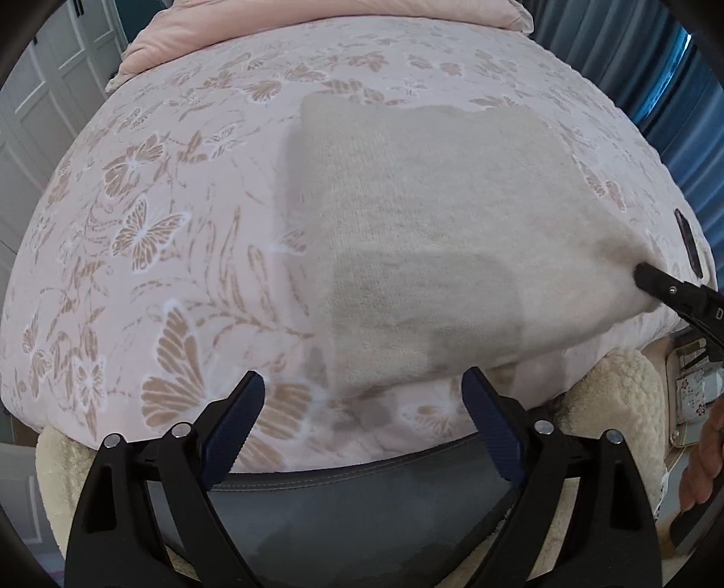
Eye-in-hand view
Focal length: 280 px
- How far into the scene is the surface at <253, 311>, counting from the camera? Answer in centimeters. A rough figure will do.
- Around 19 cm.
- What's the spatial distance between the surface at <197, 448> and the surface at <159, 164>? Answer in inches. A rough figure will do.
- Looks like 15 in.
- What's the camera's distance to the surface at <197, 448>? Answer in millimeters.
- Depth: 60 mm.
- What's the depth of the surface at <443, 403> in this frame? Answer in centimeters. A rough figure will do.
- Roughly 18 cm.
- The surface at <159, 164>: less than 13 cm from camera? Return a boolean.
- false
